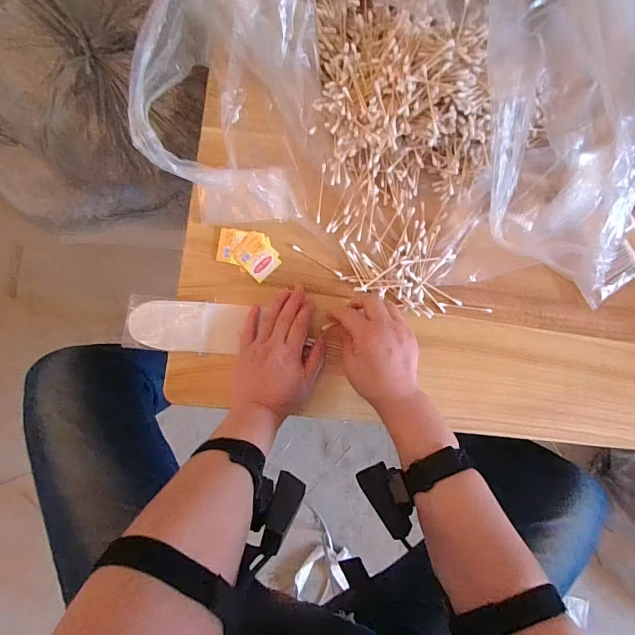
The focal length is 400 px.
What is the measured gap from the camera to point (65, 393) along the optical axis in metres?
0.459

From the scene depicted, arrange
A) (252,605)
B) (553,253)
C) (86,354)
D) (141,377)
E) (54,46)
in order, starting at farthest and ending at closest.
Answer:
(54,46) > (141,377) > (86,354) > (553,253) > (252,605)

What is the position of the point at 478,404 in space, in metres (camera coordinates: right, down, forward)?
(0.205, 0.112, 0.517)

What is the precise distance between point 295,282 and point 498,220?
0.850ft

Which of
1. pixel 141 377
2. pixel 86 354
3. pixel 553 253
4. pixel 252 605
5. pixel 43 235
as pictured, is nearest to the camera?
pixel 252 605

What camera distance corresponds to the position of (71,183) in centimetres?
87.0

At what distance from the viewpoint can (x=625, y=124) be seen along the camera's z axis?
1.209ft

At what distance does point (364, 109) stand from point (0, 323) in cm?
91.8

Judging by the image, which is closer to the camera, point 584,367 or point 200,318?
point 200,318

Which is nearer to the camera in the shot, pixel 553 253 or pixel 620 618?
pixel 553 253

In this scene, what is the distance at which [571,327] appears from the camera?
0.534m

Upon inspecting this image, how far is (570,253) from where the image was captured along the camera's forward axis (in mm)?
417

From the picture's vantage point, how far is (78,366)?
0.482 m

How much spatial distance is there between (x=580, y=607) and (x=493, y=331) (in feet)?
3.057

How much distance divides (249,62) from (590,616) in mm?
1378

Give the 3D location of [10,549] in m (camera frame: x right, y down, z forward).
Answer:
(-0.693, 0.522, 0.889)

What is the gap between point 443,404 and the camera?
1.692 ft

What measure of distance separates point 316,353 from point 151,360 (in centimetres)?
26.4

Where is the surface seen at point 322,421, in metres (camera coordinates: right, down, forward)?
(0.010, 0.256, 0.986)

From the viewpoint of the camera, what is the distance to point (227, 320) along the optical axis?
1.578ft

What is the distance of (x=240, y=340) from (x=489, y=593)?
13.46 inches

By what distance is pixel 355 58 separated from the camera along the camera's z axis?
45.4 centimetres
